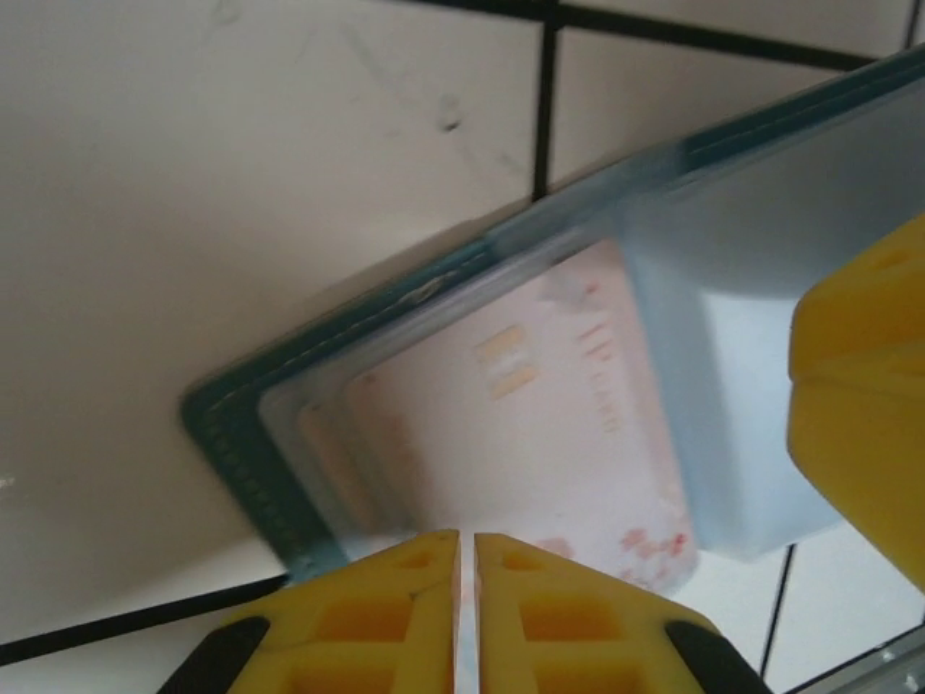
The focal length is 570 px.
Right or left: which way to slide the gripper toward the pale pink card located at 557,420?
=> right
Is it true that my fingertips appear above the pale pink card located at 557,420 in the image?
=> no
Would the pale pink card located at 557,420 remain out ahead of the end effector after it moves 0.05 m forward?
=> no
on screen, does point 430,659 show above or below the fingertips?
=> below
